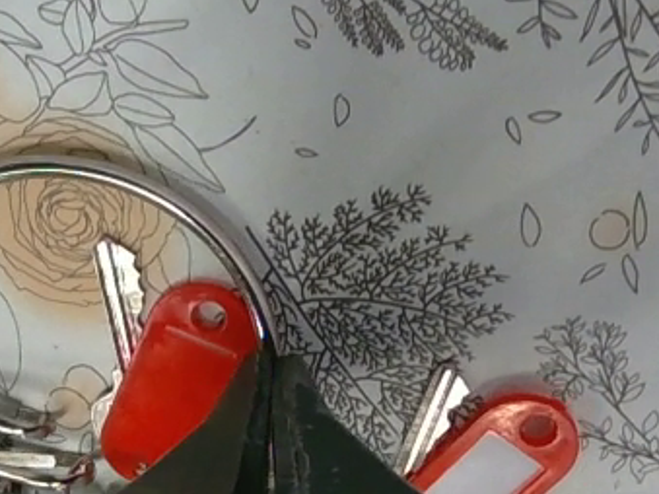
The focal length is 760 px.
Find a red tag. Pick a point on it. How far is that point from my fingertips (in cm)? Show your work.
Where the fingertips would meet: pixel (275, 368), depth ≈ 14.9 cm
Red tag: pixel (197, 341), depth ≈ 14.7 cm
Ahead = object depth − fingertip depth = 14.7 − 14.9 = -0.2 cm
Right of the fingertips ≈ -1.5 cm
Down from the fingertips ≈ -0.5 cm
Total distance = √(ahead² + right² + down²) = √((-0.2)² + (-1.5)² + (-0.5)²) = 1.6 cm
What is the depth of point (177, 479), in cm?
8.5
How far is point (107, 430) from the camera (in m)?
0.153
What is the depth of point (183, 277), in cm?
14.8
